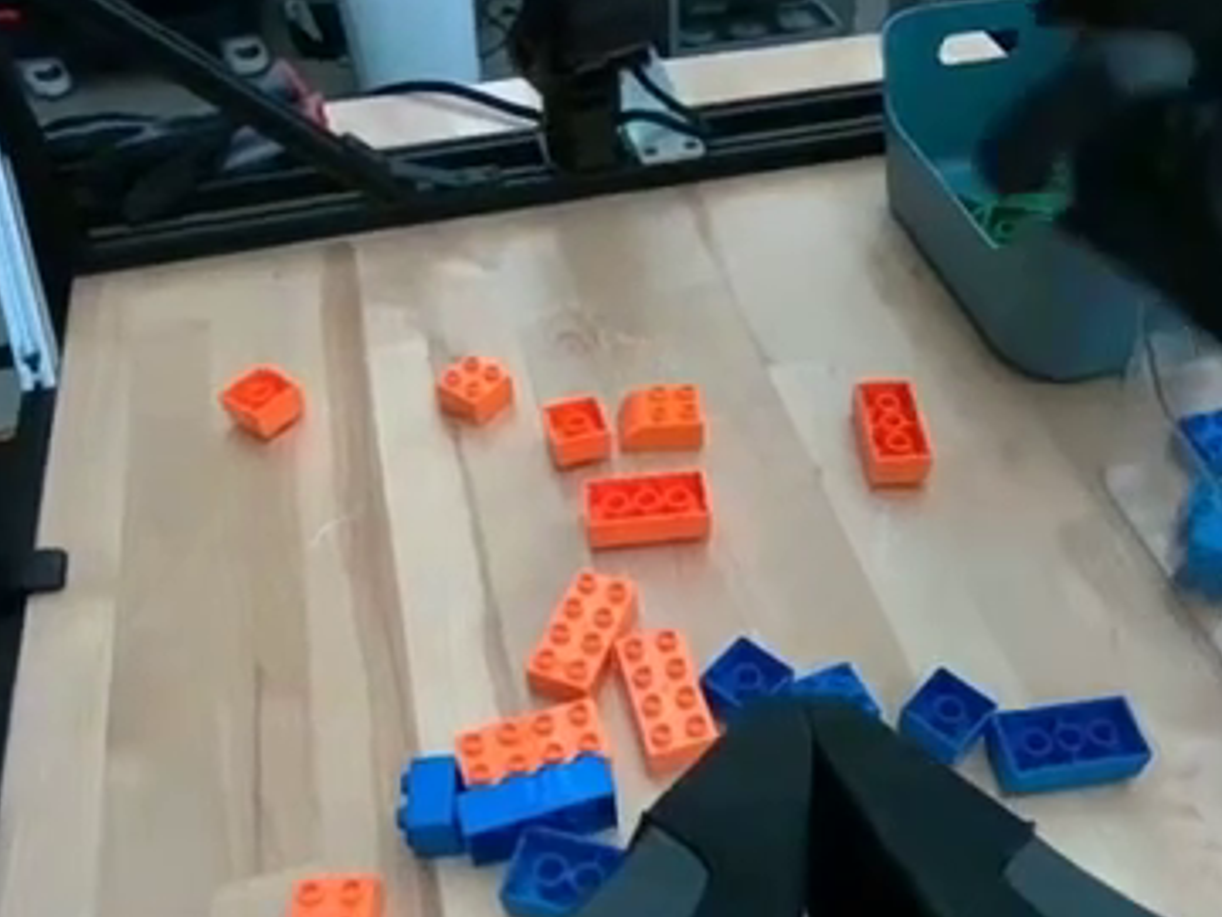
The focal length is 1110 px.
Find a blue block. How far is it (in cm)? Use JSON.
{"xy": [1064, 742], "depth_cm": 48.4}
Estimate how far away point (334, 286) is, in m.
0.724
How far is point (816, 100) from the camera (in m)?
0.857
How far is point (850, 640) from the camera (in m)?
0.544
